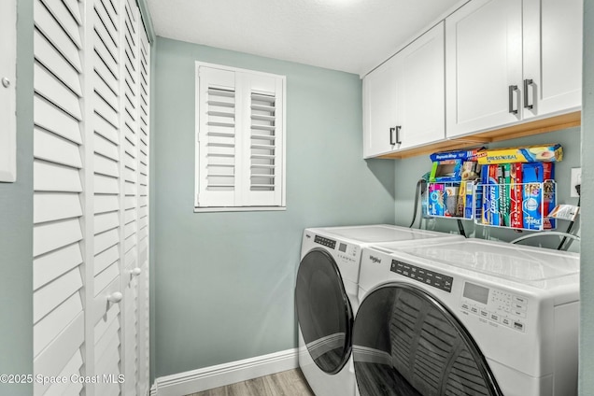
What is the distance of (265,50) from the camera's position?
195 cm

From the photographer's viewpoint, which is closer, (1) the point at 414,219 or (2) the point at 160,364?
(2) the point at 160,364

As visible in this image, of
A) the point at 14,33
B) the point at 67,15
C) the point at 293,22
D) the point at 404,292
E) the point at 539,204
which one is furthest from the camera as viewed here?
the point at 293,22

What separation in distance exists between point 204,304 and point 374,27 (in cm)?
211

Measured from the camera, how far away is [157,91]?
1.79 m

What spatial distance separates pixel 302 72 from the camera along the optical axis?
214 centimetres

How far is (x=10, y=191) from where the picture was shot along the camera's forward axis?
41cm

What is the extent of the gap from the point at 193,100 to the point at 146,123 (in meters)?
0.41

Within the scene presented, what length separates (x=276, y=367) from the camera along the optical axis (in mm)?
2063

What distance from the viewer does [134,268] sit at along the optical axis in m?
1.27

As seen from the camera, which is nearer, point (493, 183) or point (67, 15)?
point (67, 15)

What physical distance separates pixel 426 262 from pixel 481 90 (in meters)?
0.94

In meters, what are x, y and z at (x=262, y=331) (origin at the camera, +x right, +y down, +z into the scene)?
(-0.25, 0.99, 2.05)

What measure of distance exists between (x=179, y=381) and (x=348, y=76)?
8.43ft

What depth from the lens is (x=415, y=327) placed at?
3.17 ft

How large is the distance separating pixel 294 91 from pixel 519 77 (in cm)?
138

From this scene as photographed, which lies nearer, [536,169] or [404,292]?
[404,292]

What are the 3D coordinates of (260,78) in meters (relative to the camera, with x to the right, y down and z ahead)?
(-0.27, -0.87, 2.01)

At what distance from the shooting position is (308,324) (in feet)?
5.93

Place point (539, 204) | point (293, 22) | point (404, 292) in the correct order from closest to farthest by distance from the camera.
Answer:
point (404, 292), point (539, 204), point (293, 22)

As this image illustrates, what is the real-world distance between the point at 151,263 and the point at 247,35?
156cm

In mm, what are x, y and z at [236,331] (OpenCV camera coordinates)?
(-434, 958, 1987)

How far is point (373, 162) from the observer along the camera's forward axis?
2363mm
